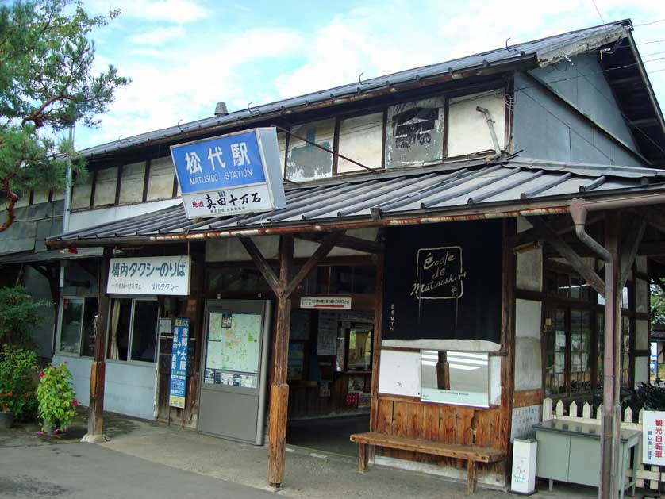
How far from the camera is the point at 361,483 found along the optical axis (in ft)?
25.5

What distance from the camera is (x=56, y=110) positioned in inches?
469

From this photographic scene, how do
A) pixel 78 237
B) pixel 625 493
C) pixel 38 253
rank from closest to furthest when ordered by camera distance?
pixel 625 493, pixel 78 237, pixel 38 253

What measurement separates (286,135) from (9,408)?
693cm

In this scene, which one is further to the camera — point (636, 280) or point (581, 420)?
point (636, 280)

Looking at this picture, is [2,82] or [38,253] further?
[38,253]

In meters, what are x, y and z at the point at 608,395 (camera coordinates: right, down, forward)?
(2.46, 1.30, 5.44)

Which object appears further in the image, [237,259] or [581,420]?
[237,259]

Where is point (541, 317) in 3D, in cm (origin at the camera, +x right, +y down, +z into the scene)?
(289, 94, 843)

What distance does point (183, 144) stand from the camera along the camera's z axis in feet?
29.2

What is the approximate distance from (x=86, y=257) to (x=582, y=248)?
34.4 ft

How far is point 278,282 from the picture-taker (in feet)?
25.3

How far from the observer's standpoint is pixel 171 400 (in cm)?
1141

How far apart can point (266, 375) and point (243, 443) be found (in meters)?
1.20

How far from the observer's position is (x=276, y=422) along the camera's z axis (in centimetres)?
752

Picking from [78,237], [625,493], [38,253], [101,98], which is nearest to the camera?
[625,493]

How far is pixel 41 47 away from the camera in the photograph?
428 inches

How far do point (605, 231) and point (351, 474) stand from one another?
15.4 ft

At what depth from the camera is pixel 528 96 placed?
912 centimetres

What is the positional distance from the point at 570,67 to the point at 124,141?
391 inches

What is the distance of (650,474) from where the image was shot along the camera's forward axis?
7.46 m

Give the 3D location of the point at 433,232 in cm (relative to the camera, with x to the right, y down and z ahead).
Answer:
(137, -24, 826)

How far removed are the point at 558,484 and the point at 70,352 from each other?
11339 mm
